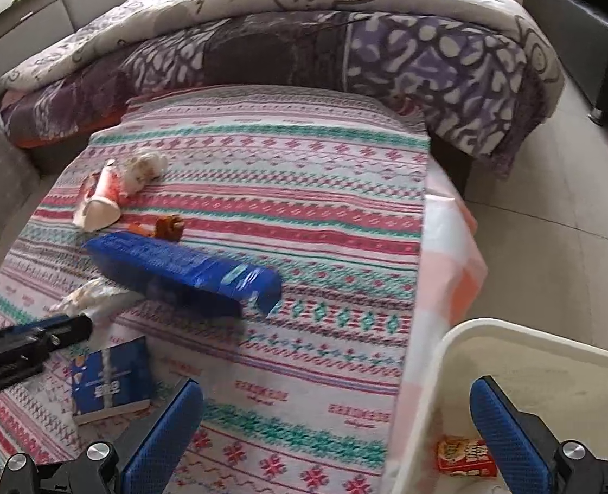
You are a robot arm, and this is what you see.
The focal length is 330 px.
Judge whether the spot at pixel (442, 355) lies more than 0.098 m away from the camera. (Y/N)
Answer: Y
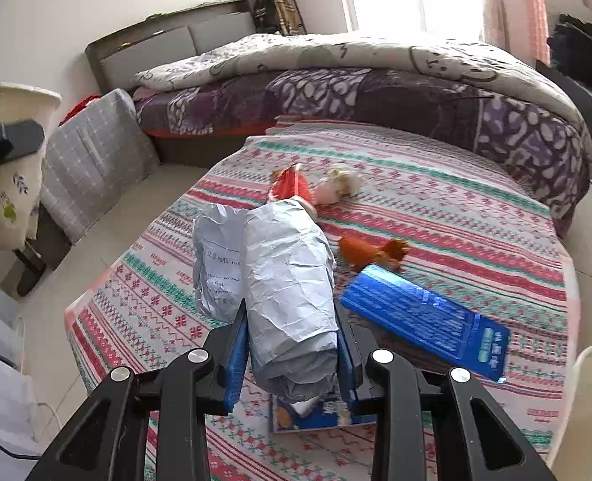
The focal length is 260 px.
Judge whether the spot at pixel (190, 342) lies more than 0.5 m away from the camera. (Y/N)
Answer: N
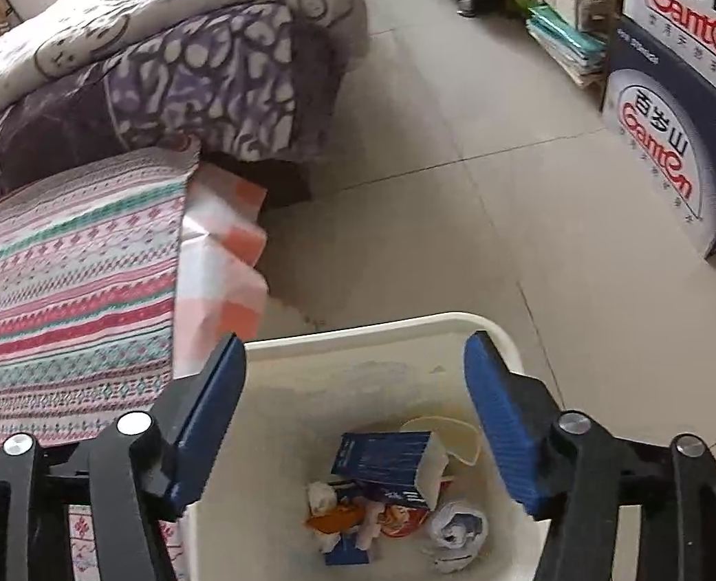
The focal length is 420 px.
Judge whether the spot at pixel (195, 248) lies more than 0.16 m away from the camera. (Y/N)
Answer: Y
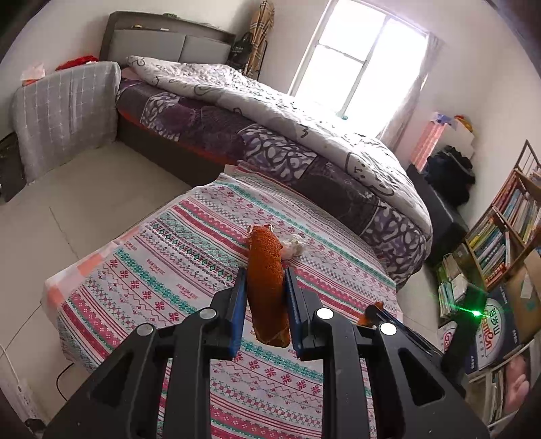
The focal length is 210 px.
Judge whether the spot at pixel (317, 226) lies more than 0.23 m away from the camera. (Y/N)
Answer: Y
